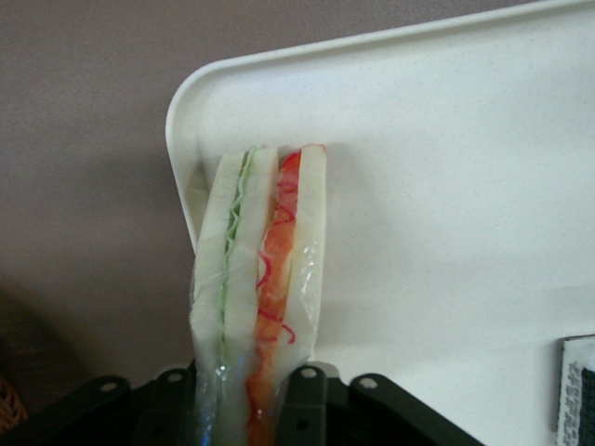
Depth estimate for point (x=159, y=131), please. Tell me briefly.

Maybe 18.7 cm.

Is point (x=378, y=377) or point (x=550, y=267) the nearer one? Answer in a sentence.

The closer one is point (x=378, y=377).

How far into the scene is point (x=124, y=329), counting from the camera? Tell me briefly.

About 22.9 cm.

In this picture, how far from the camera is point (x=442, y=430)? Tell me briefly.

8.3 cm from the camera.

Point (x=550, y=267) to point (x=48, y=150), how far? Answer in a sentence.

It's about 27.5 cm.

